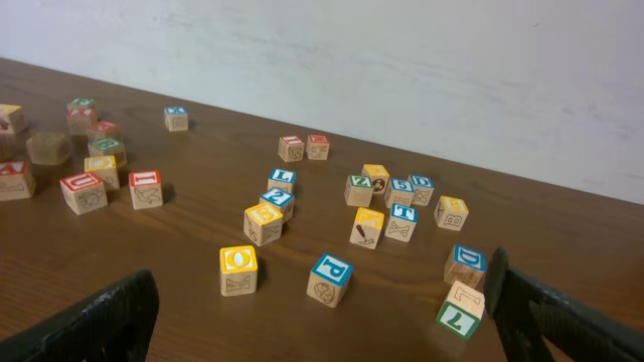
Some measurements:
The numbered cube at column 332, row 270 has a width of 3 cm.
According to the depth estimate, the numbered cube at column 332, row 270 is 28 cm from the camera.
